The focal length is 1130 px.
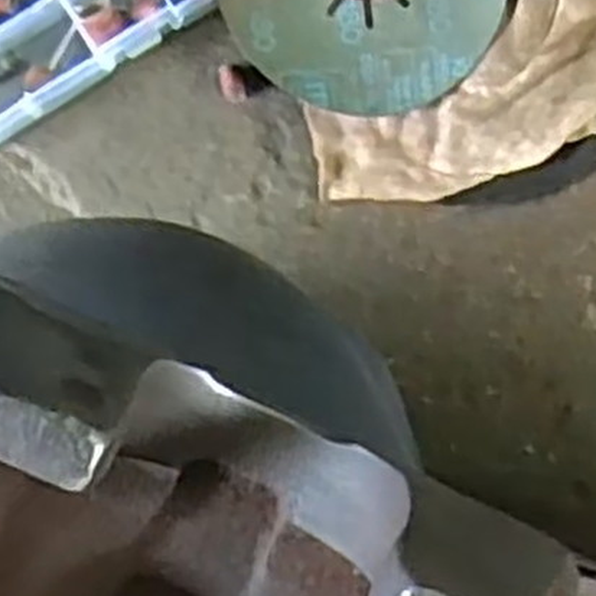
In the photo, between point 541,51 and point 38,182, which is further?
point 38,182

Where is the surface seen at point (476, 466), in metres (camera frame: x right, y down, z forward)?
(0.069, 0.065, 0.431)

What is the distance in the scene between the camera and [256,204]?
0.452 m

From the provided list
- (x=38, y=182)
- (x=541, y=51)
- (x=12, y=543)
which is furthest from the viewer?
(x=38, y=182)

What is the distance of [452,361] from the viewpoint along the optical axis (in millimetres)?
436

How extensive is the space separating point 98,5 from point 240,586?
301mm

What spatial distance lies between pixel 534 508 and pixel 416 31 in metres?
0.190

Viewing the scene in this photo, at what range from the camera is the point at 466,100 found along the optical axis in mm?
432

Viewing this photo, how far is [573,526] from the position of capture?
0.428m

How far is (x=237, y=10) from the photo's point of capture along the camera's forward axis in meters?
0.438

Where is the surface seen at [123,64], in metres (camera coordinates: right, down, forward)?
(-0.069, -0.094, 0.458)

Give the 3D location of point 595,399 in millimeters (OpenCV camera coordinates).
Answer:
(115, 39, 428)

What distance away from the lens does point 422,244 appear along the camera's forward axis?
440 mm

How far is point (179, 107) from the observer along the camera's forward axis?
1.502 feet

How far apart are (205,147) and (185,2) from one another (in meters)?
0.057

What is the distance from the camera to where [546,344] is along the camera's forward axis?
0.432m

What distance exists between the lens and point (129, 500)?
205mm

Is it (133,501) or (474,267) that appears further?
(474,267)

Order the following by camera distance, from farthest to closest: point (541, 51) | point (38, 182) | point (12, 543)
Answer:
point (38, 182) > point (541, 51) > point (12, 543)

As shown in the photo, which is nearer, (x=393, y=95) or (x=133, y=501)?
(x=133, y=501)

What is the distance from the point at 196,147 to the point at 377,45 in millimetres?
83

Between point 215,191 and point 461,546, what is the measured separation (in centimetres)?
29.6

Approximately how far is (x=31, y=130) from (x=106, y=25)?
2.07 inches
